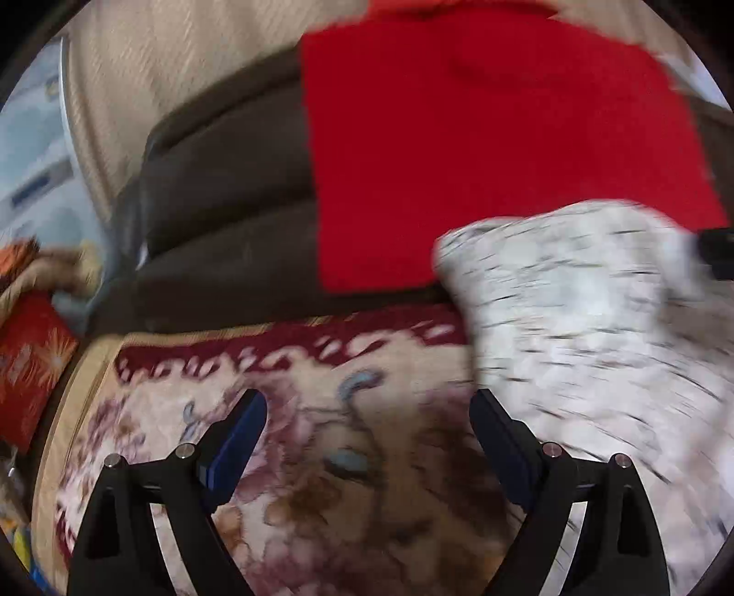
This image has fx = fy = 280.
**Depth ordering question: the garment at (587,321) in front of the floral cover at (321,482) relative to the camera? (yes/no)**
Yes.

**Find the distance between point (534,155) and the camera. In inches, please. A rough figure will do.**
About 11 inches.

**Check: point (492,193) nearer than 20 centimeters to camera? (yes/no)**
No.

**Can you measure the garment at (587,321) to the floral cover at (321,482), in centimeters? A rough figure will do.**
roughly 20 centimeters

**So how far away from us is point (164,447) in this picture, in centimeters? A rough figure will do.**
Roughly 22 centimeters from the viewpoint.

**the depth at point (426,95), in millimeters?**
About 306 millimeters.

